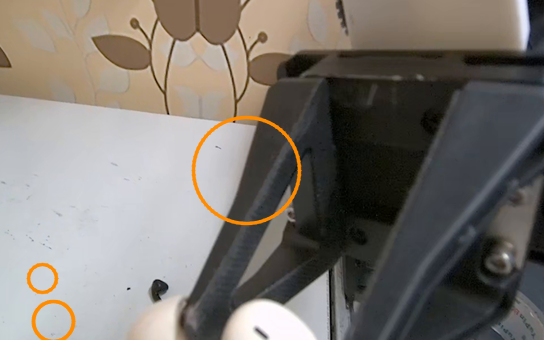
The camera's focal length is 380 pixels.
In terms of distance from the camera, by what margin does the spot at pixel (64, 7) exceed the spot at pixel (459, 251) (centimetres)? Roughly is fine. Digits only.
62

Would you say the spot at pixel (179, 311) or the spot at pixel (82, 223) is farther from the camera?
spot at pixel (82, 223)

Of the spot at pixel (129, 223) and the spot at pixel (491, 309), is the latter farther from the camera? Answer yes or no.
no

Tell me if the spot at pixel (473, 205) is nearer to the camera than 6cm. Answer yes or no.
no

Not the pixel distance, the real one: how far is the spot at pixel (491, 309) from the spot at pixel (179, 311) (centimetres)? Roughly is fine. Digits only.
8

